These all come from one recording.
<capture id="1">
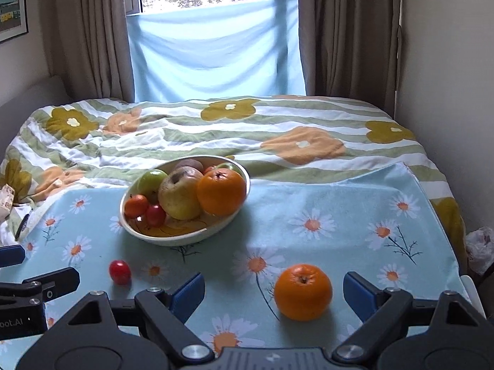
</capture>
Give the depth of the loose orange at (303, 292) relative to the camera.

23.2 cm.

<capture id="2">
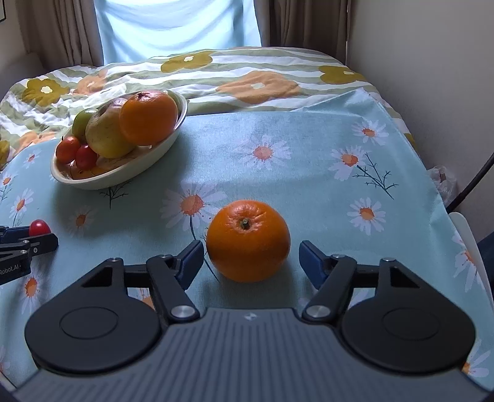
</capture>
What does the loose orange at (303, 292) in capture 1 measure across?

5.6 cm.

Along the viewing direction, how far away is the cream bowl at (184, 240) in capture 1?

30.2 cm.

